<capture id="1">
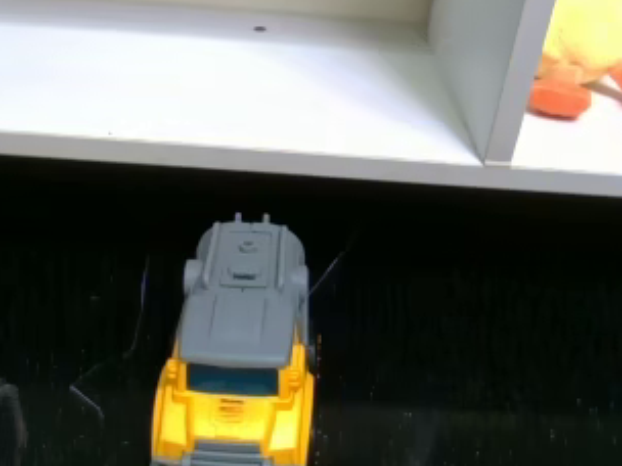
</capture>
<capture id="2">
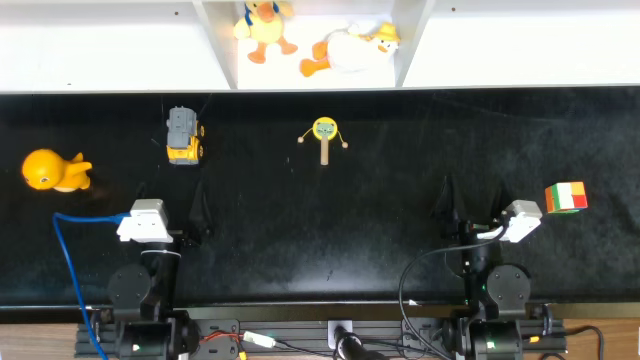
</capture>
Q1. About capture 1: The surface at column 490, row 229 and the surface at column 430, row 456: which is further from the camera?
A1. That's the surface at column 490, row 229.

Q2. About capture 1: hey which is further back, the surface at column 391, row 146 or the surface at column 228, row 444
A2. Probably the surface at column 391, row 146.

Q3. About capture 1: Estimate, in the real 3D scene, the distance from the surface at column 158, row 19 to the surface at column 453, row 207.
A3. About 227 millimetres apart.

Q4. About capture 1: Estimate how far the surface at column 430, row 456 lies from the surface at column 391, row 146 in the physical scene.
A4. I'd say 138 millimetres.

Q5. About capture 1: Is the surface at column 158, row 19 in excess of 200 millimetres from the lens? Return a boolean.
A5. true

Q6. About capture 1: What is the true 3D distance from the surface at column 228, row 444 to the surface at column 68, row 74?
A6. roughly 216 millimetres

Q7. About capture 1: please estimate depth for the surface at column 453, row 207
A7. It's roughly 445 millimetres from the lens.

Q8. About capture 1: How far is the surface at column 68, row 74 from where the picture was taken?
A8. About 342 millimetres from the camera.

